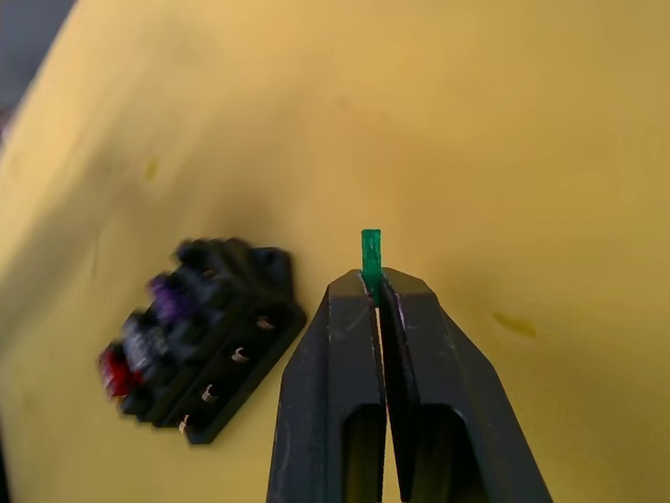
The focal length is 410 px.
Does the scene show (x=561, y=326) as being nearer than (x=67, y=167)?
Yes

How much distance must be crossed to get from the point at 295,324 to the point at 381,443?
0.260 ft

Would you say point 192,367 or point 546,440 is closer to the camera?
point 546,440

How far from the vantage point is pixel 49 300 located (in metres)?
0.28

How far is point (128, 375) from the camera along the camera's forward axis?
0.14 m

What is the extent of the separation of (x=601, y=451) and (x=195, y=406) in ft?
0.39

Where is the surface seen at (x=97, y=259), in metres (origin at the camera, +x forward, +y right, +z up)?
(0.249, -0.146, -0.007)

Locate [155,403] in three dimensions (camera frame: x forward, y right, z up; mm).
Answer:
(135, -60, -52)

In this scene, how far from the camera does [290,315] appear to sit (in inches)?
5.41

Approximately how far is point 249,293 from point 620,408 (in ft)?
0.33

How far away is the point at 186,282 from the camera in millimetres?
139

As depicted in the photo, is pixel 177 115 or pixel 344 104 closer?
pixel 344 104

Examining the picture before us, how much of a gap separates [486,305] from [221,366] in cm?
8.6

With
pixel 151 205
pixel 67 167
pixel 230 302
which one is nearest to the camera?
pixel 230 302

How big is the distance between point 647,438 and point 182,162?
21.6 centimetres

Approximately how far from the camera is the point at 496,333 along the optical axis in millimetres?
101

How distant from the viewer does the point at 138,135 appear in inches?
10.31

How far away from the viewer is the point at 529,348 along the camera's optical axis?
9.6 centimetres

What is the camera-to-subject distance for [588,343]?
0.292ft

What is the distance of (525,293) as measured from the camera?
100 mm

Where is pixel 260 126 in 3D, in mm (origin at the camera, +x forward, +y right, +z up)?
(186, -35, 55)

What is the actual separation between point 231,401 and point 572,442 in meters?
0.10

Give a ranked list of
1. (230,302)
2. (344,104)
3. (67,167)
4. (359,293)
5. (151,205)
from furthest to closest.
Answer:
(67,167) > (151,205) > (344,104) > (230,302) > (359,293)
